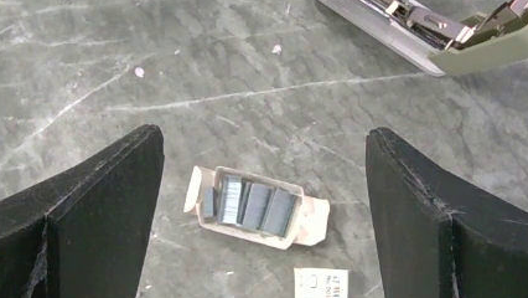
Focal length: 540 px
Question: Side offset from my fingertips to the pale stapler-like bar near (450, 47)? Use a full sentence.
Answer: The lateral shift required before the jaws line up with the pale stapler-like bar near (450, 47) is 0.099m to the right.

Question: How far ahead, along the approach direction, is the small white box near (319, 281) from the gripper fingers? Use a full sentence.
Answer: In the pointing direction, the distance still to close between the jaws and the small white box near (319, 281) is 0.020m.

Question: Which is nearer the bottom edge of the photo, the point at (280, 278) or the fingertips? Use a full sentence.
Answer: The point at (280, 278) is closer to the bottom edge than the fingertips.

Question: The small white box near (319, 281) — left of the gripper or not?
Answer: No.

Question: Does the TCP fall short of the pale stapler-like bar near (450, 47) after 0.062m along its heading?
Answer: Yes.

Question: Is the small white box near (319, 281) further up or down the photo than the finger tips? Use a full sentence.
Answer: The small white box near (319, 281) is further down in the photo.

